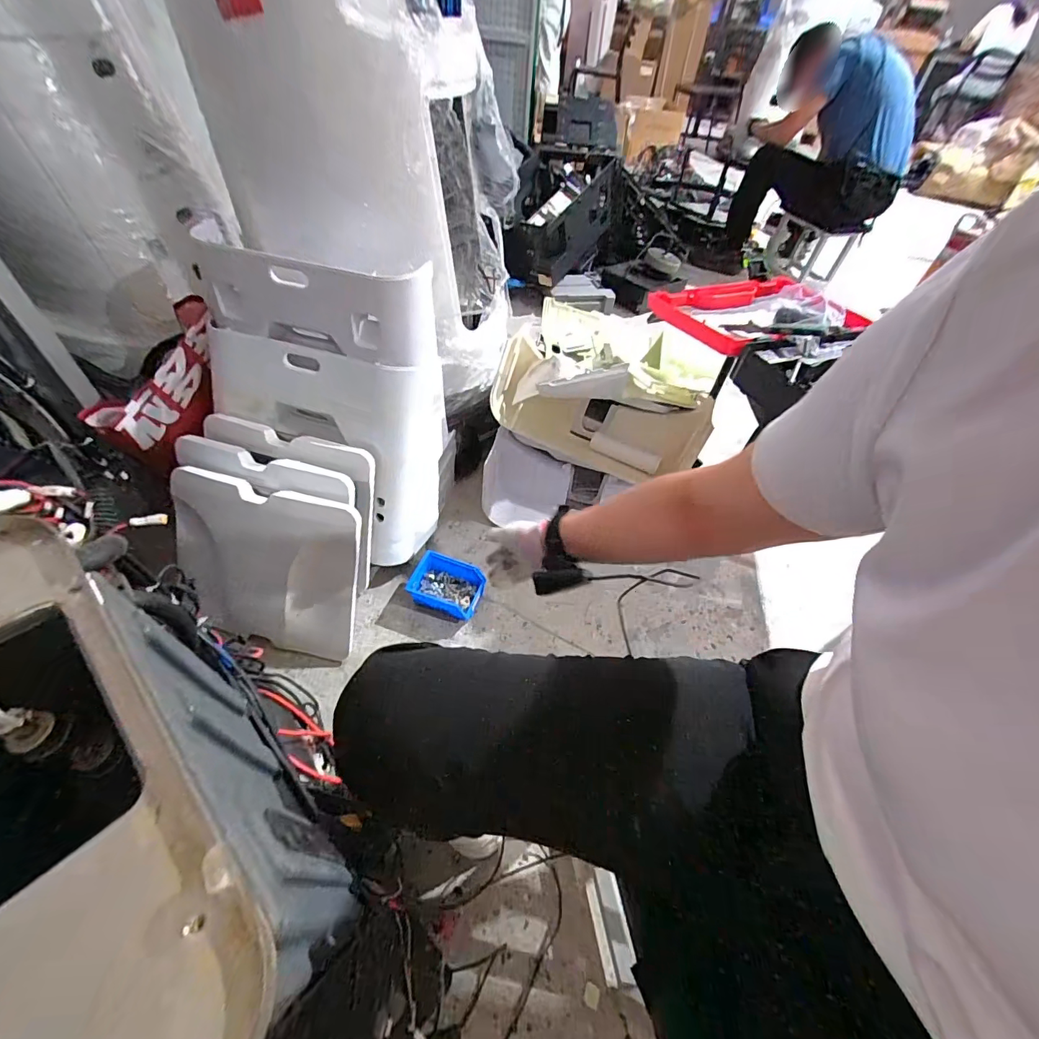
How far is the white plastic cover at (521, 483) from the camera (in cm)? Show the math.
Edges: (501, 428), (501, 527)
Actual size ≈ 24.4 cm
Size in the image = 527 - 428 = 99 px
Focal length ≈ 450 px
Depth = focal length * actual size / size in the image = 450 * 24.4 / 99 = 110.9 cm
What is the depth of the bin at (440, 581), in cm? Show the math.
Edges: (412, 572), (480, 599)
Actual size ≈ 15.6 cm
Size in the image = sqrt((480 - 412)^2 + (599 - 572)^2) = 73 px
Depth = focal length * actual size / size in the image = 450 * 15.6 / 73 = 96.2 cm
